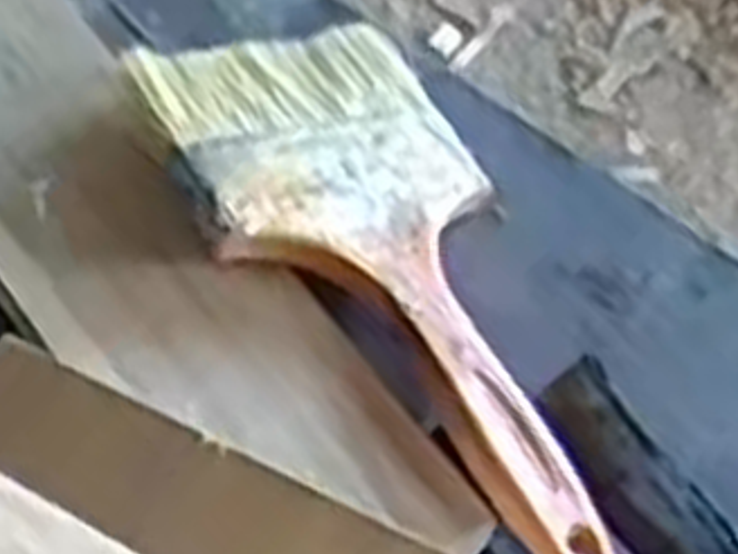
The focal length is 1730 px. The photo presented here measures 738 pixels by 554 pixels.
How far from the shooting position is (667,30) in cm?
158.1

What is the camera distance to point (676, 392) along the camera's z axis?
46.9 cm

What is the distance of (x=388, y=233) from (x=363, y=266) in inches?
0.63

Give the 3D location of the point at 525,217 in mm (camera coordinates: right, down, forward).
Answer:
(44, -17, 498)

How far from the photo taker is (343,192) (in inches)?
18.40

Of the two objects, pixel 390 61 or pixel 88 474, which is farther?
pixel 390 61

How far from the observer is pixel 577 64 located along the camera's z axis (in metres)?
1.525

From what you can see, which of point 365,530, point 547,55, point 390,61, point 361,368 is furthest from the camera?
point 547,55

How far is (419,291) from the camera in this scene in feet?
1.492

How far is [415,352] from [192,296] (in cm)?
6.0

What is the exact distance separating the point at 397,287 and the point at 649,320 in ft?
0.248

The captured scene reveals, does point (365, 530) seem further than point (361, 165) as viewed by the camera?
No

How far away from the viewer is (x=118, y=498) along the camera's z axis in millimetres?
403

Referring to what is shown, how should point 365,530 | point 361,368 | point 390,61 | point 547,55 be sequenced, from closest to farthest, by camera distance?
point 365,530
point 361,368
point 390,61
point 547,55

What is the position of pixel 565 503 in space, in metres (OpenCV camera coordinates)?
(0.047, 0.054, 0.425)

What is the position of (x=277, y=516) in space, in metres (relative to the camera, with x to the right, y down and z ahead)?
(-0.021, 0.054, 0.396)

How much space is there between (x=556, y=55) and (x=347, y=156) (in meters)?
1.141

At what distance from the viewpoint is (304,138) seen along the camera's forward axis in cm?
47.6

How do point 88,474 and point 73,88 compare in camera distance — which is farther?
point 73,88

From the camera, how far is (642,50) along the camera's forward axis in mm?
1564

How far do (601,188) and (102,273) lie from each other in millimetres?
149

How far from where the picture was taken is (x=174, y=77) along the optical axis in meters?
0.479
